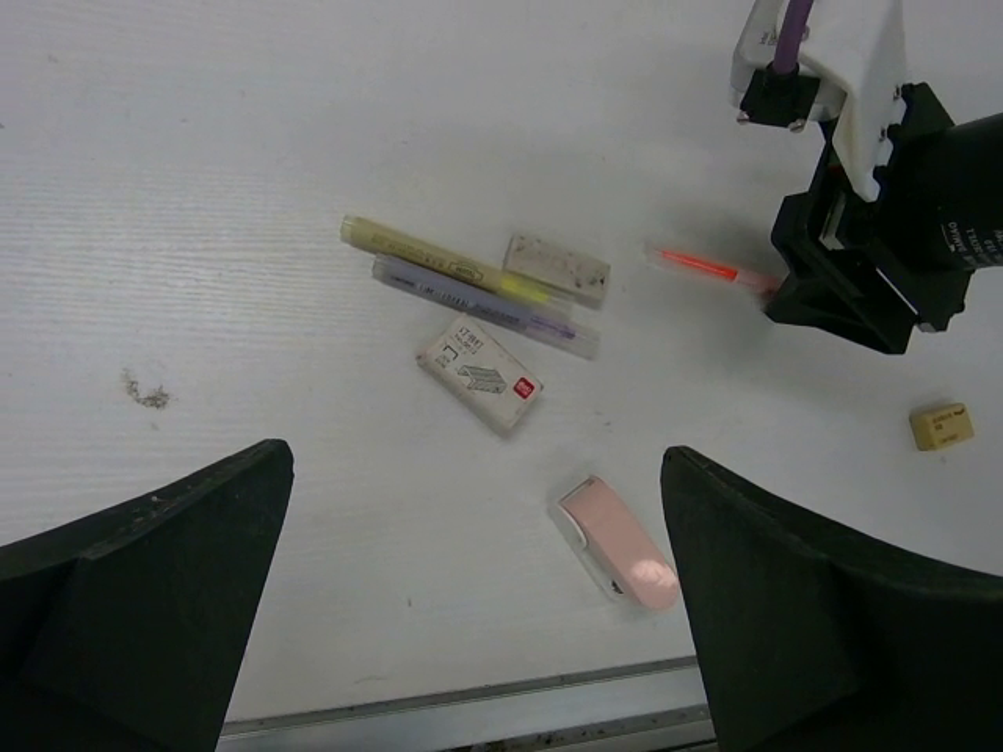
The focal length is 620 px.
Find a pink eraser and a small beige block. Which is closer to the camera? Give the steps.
Pink eraser: pixel (619, 541), depth ≈ 27.6 cm
Small beige block: pixel (557, 267), depth ≈ 30.8 cm
Comparison: 27.6 < 30.8
Answer: pink eraser
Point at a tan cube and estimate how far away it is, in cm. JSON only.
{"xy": [941, 425], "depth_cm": 36.1}
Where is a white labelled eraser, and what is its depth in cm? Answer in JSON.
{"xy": [483, 375], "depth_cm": 28.7}
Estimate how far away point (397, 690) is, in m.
0.275
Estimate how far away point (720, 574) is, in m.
0.110
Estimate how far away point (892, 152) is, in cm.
23.3
